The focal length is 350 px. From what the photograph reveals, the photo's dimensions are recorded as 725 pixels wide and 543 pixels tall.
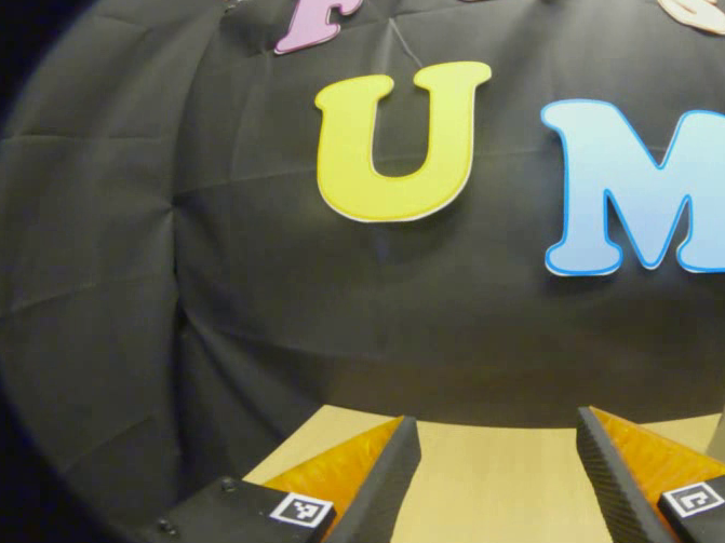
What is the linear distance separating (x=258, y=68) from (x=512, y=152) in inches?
28.55

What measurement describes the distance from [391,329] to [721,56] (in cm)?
96.0

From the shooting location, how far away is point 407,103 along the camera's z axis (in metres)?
0.573

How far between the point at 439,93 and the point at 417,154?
0.459 feet

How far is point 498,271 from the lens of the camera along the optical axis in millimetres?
521

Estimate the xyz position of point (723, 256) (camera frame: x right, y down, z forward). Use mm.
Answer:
(566, -27, 326)

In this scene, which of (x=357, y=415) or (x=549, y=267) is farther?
(x=357, y=415)

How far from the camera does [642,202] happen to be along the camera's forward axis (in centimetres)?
39.5

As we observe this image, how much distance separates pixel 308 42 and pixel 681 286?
98.8 centimetres

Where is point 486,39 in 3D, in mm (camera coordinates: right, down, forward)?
(187, -511, 494)

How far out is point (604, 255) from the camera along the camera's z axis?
1.413ft

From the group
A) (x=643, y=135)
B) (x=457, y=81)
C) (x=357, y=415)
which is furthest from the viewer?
(x=357, y=415)

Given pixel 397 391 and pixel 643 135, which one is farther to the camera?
pixel 397 391

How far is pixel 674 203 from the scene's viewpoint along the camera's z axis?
0.367m

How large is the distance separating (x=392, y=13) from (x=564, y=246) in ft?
2.286

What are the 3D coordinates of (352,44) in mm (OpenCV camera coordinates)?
(-77, -559, 621)

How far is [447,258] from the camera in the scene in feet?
1.832

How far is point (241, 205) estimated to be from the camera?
752mm

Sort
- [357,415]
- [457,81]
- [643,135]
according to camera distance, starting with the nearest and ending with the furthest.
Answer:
[643,135]
[457,81]
[357,415]

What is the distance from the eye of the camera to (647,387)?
41.7 centimetres

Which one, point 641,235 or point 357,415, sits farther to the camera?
point 357,415

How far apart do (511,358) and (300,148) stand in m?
0.613

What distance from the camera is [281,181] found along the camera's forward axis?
69.9 cm
